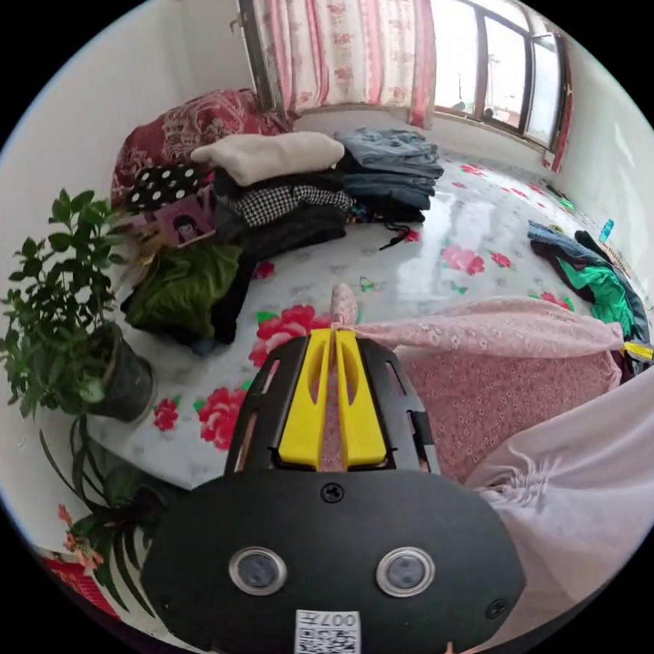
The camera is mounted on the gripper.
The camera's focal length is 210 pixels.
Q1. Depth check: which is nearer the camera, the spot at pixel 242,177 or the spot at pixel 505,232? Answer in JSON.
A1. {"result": "spot at pixel 242,177"}

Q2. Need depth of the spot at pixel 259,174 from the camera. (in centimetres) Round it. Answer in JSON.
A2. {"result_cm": 38}

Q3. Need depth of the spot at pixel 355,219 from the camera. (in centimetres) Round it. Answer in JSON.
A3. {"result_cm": 63}

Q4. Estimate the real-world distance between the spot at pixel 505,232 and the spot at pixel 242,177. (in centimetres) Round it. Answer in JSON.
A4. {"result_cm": 89}

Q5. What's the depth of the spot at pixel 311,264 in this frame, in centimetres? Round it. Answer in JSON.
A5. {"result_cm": 54}

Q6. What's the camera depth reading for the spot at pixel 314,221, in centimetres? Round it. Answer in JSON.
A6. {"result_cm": 54}

